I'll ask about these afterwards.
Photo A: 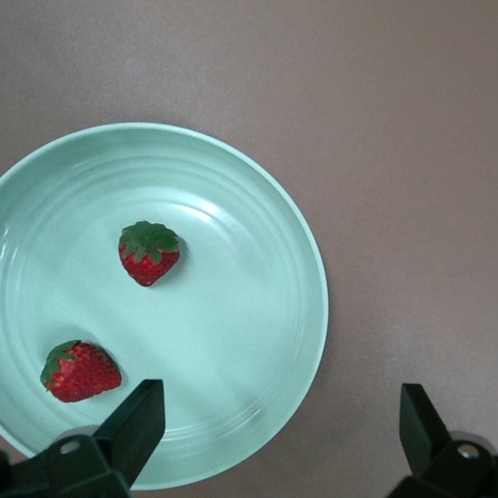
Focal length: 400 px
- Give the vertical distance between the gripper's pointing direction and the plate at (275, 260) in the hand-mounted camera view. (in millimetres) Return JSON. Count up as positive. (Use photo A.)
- {"up_mm": 51}
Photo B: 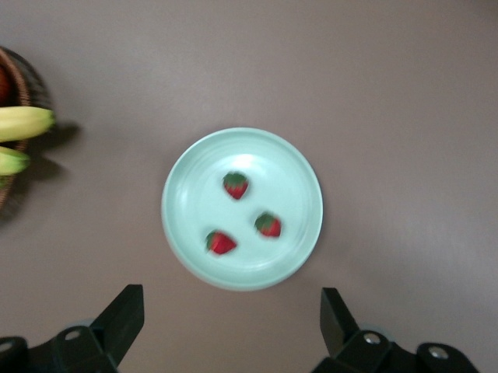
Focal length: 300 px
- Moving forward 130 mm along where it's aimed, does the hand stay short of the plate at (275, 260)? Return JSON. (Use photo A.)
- {"value": false}
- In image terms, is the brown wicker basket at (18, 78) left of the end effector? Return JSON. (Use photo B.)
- {"value": true}
